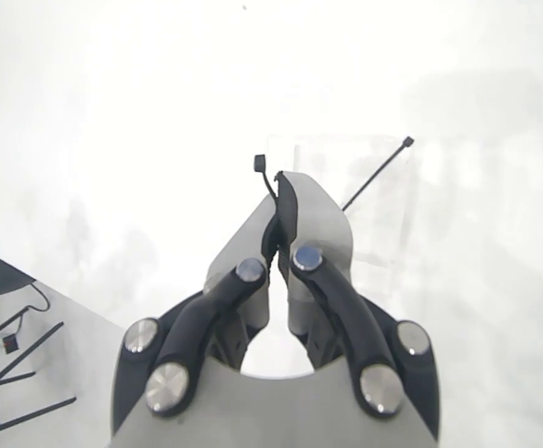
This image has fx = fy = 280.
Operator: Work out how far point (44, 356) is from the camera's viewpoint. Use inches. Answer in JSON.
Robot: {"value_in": 88.6}
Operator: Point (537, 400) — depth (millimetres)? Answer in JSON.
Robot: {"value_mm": 165}
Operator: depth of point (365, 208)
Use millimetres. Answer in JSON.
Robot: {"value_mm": 197}
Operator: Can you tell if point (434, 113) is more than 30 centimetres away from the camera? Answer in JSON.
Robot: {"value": false}
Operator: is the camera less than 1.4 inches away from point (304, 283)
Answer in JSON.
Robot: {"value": false}
